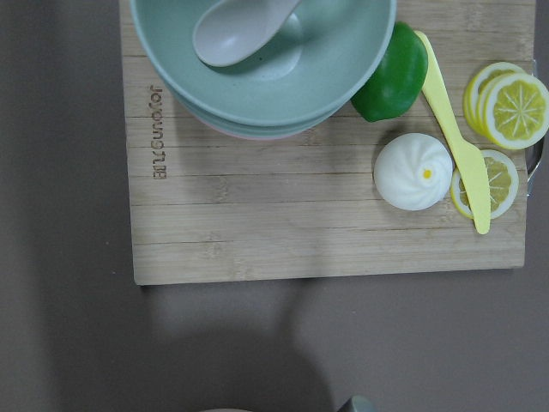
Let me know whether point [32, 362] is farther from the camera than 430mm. no
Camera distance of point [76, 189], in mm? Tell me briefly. Roughly 319mm from the viewpoint.
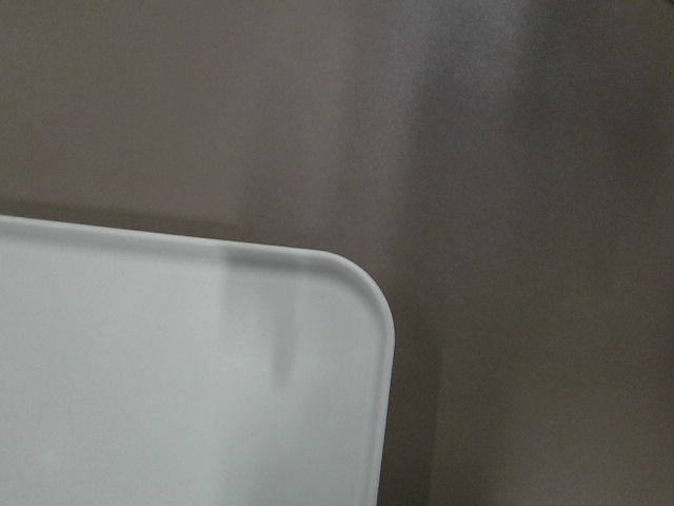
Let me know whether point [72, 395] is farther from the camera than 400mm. no
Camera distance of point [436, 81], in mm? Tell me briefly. Roughly 208mm from the viewpoint.
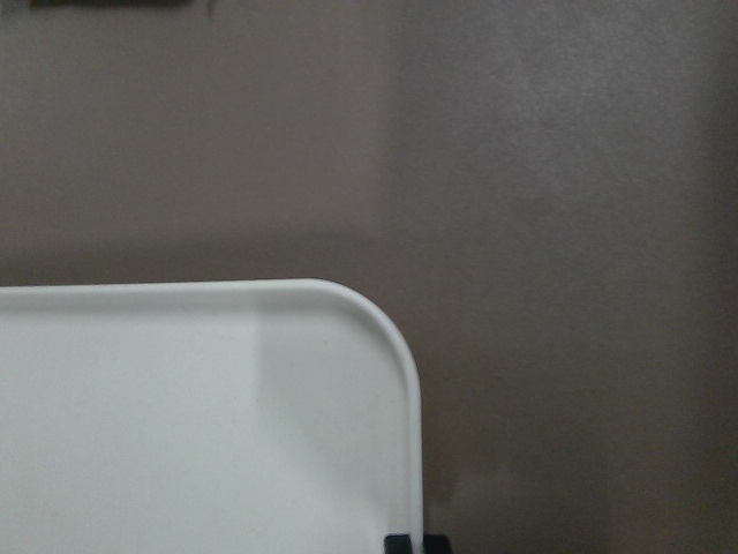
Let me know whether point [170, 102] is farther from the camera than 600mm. no
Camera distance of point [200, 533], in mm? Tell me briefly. Roughly 176mm from the viewpoint.
